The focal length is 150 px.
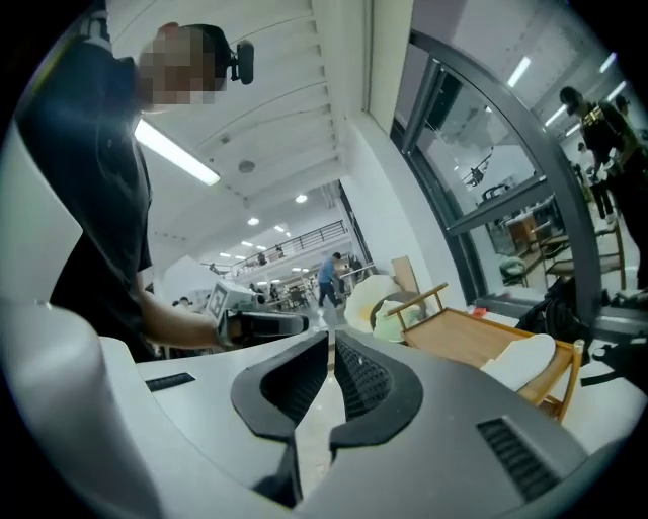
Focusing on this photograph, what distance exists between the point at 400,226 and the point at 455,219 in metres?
0.479

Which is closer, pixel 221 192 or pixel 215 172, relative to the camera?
pixel 215 172

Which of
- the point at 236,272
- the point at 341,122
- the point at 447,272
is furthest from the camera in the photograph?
the point at 236,272

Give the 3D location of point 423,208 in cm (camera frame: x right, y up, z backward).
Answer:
(77.9, 41.8, -112.6)

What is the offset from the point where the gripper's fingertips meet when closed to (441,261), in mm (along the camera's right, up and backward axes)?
(905, 33, -964)

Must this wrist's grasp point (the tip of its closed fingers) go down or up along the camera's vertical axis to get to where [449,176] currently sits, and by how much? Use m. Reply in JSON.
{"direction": "up", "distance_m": 0.684}

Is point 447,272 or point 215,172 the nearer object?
point 447,272

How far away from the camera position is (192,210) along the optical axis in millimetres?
2123

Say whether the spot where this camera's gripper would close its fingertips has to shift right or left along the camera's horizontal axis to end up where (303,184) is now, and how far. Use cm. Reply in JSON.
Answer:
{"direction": "left", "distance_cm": 47.0}

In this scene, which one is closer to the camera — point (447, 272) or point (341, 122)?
point (447, 272)

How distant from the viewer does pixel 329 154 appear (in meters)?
2.306

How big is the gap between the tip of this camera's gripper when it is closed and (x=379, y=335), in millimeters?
1333

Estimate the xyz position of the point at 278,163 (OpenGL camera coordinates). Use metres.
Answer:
(-0.806, 1.494, -2.120)

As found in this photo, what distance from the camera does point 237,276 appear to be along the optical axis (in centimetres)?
434.3

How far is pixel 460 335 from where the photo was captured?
447mm

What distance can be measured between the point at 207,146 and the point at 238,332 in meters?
2.250

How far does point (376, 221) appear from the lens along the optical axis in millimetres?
2064

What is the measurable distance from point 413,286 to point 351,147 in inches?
72.98

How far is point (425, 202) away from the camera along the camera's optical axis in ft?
3.693

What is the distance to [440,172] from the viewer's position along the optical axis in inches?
39.13

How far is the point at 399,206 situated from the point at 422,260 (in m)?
0.487

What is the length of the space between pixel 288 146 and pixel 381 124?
131.7 centimetres

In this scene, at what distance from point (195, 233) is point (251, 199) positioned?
1642 mm

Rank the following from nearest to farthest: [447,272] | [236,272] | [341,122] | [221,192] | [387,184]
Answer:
[447,272]
[387,184]
[341,122]
[221,192]
[236,272]

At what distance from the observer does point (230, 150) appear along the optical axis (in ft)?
4.969

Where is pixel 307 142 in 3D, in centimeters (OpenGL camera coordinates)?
(-33.3, 169.2, -190.5)

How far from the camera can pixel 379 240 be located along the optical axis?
229.3 cm
